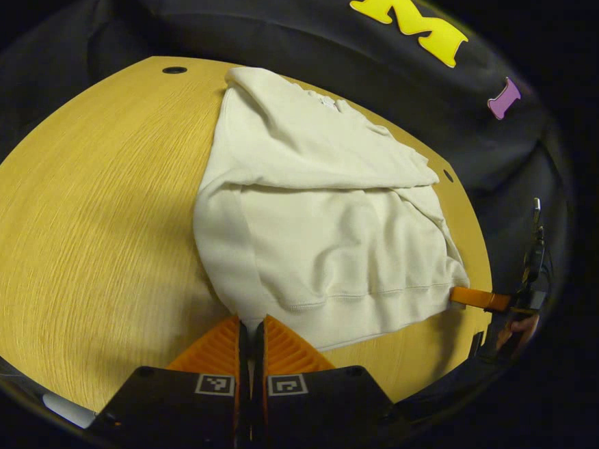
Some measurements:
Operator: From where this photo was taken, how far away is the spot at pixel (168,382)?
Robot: 5.4 centimetres.
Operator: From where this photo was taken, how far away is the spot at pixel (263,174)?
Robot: 20.8 centimetres.
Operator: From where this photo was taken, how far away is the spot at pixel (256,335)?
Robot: 11.9 centimetres.
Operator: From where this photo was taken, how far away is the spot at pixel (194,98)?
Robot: 25.5 centimetres.
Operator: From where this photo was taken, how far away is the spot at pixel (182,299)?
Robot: 13.6 centimetres.
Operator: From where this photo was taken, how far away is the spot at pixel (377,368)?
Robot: 17.5 centimetres.
